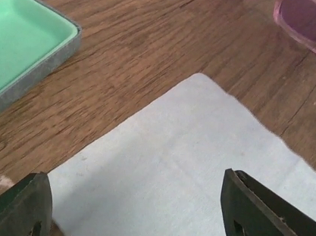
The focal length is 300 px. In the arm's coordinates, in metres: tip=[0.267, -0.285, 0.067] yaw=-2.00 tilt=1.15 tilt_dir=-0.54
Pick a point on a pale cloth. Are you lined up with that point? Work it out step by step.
Pale cloth: pixel (193, 155)
Spot straight below the gripper: (108, 232)
Gap right in the image ≈ 0.046 m
Gap up in the image ≈ 0.043 m
Image right, in the arm's axes = (cos(yaw), sin(yaw)) = (cos(-2.00), sin(-2.00)) = (-0.416, -0.909)
Image up, in the arm's axes = (-sin(yaw), cos(yaw)) = (0.909, -0.416)
Move = gap right · image right + gap up · image up = 0.046 · (-0.416, -0.909) + 0.043 · (0.909, -0.416) = (0.020, -0.060) m
Goal = tip + move = (0.267, -0.285) + (0.020, -0.060) = (0.287, -0.345) m
Length of the move = √(0.020² + (-0.060)²) = 0.063 m
Lined up (within 0.02 m)? 0.063 ≥ 0.02, so no
